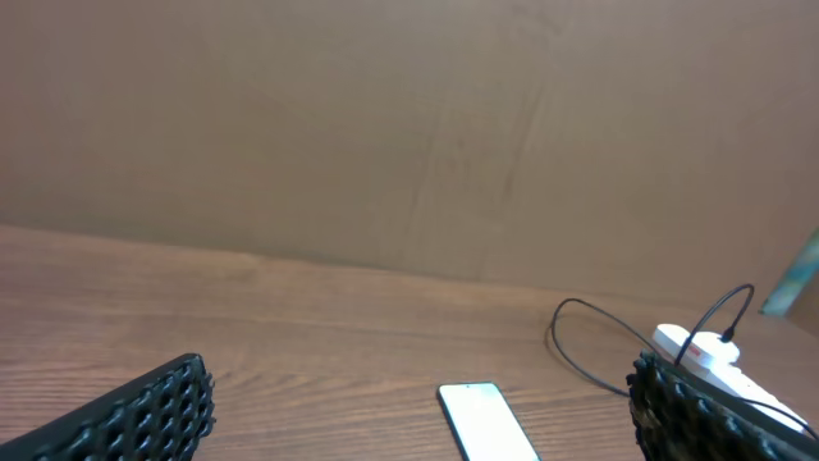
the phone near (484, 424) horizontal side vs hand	Right.
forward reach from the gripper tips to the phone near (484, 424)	23cm.
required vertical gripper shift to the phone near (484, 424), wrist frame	30cm down.
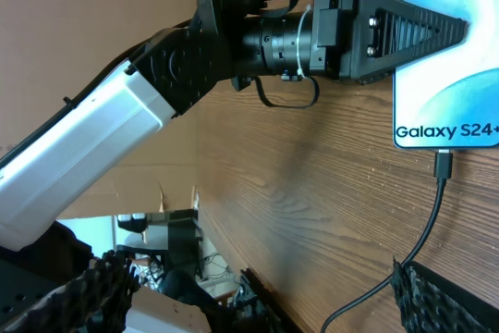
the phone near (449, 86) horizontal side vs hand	Right.
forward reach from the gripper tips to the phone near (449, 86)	16cm.
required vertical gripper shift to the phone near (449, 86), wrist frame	3cm up.
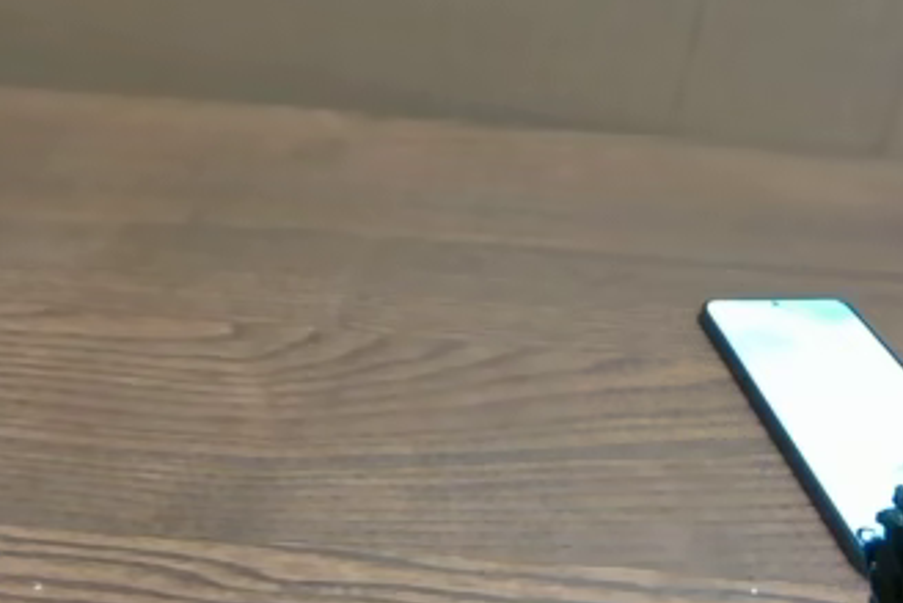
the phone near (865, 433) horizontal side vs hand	Right.
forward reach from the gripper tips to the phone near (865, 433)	21cm.
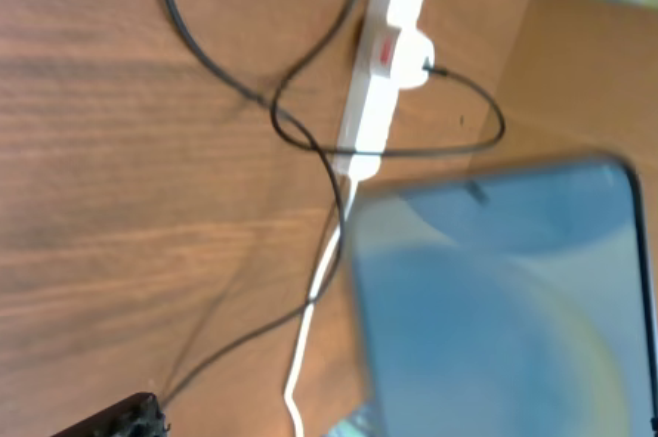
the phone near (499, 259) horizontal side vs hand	Right.
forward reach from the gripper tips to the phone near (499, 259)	4cm.
